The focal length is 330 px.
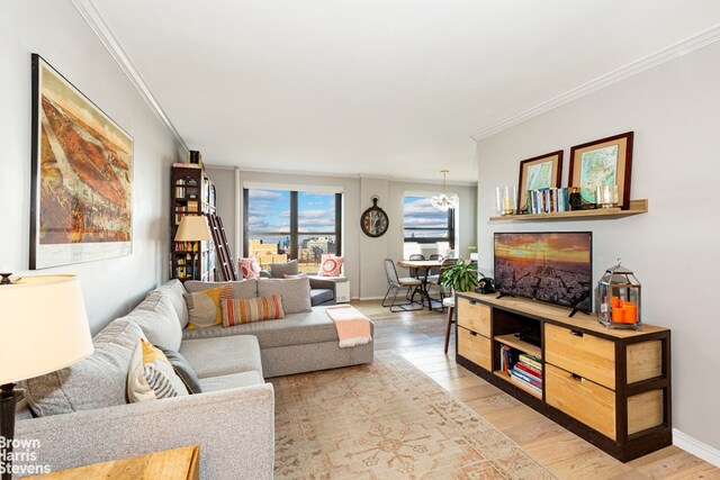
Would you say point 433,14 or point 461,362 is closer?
point 433,14

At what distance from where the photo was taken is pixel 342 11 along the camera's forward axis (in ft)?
5.66

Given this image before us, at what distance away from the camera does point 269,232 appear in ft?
20.4

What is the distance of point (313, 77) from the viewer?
244cm

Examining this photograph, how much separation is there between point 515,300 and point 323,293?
9.03ft

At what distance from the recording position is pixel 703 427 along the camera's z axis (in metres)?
1.95

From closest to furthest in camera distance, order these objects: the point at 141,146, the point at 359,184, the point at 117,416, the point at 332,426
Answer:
the point at 117,416, the point at 332,426, the point at 141,146, the point at 359,184

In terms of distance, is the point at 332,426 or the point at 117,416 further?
the point at 332,426

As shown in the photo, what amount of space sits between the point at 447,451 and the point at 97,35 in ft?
10.3

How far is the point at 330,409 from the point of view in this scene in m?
2.45

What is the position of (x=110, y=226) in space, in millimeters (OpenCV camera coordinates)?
(-1567, -85, 2102)

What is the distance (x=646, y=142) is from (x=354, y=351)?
9.10 ft

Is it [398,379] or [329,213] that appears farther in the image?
[329,213]

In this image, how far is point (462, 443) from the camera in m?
2.06

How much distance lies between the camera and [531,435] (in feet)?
7.07

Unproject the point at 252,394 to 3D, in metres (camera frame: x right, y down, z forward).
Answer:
(-0.42, 0.60, 1.31)

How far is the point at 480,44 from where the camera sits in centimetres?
201

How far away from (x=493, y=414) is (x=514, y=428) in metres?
0.19

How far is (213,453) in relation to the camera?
122cm

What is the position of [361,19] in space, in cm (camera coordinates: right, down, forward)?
(1, -118, 179)

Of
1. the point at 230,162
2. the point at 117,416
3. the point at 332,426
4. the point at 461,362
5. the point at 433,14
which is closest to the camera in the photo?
the point at 117,416

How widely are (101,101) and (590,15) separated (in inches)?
109

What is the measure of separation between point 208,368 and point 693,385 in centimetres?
299
